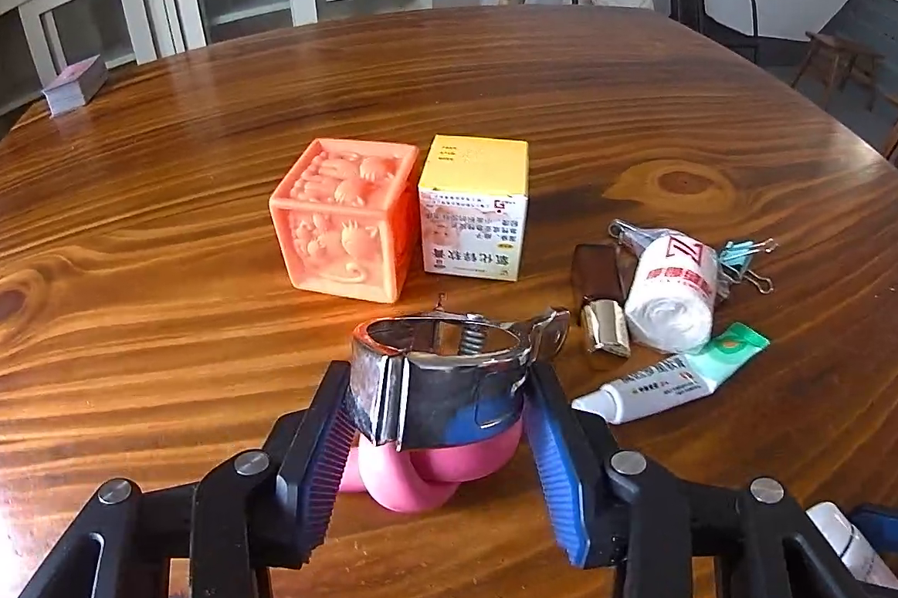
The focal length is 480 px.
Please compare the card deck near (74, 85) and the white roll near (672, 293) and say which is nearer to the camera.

The white roll is the nearer one.

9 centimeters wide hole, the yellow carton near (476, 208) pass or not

yes

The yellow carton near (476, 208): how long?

Probably 6.4 centimeters.

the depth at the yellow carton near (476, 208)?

About 19.0 centimeters.

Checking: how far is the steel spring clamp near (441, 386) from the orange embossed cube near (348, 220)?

About 10.5 centimeters apart.

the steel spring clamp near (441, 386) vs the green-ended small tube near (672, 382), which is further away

The green-ended small tube is further.

